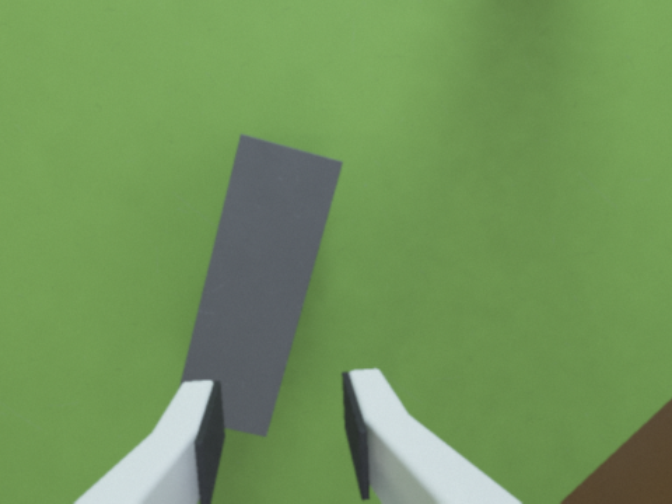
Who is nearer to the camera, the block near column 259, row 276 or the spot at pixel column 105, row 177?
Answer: The block near column 259, row 276.
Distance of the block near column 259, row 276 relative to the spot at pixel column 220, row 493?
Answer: ~194 mm.
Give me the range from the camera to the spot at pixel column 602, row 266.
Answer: ~364 mm.
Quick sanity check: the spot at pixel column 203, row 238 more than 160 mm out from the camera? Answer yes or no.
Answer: Yes.
